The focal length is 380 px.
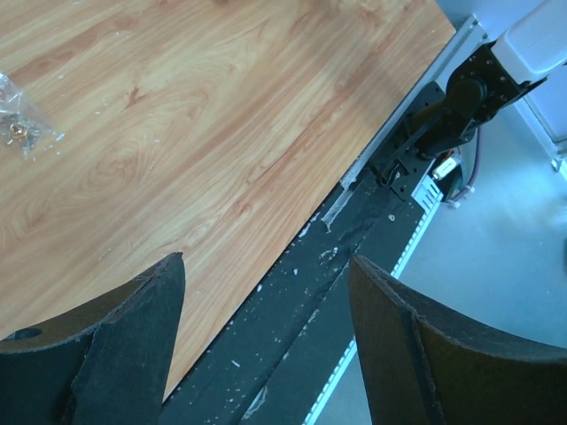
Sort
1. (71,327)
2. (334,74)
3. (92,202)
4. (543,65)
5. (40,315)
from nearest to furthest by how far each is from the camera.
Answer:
(71,327) → (40,315) → (92,202) → (543,65) → (334,74)

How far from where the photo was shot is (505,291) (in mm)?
556

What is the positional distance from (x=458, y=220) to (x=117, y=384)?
531 millimetres

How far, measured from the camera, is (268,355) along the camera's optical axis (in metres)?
0.355

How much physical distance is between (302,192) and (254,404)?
0.213 metres

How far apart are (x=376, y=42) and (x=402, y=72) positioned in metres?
0.055

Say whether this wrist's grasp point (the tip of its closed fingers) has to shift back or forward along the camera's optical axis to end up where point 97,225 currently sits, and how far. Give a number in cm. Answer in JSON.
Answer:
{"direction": "forward", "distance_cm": 15.6}

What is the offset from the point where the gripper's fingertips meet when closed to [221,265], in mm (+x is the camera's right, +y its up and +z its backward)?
(-50, -30, -204)

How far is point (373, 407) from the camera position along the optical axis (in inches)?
4.42

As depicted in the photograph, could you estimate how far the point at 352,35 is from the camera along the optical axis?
50.5cm

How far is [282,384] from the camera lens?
35.3cm

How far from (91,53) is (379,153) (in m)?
0.328

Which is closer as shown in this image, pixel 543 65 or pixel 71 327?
pixel 71 327

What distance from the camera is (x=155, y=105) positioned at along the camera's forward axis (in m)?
0.351

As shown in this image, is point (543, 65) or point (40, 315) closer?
point (40, 315)

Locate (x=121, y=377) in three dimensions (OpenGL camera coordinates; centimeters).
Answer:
(-3.6, -3.7, -8.2)

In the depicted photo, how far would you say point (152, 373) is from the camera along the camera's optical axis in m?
0.106

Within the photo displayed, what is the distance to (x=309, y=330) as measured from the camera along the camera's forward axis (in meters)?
0.379

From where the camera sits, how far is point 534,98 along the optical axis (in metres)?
0.688

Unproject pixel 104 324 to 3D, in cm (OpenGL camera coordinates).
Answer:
(-3.7, -2.3, -7.6)

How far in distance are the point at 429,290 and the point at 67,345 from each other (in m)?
0.475

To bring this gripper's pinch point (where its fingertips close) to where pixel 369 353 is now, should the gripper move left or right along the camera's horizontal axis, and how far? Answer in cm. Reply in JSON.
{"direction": "right", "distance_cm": 3.3}

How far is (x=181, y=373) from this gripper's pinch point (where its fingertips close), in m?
0.217

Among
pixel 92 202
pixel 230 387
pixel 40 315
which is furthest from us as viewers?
pixel 230 387

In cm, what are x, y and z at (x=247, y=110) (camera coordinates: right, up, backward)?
(-3.8, 10.7, -40.1)

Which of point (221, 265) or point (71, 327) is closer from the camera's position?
point (71, 327)

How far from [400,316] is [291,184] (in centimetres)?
32.3
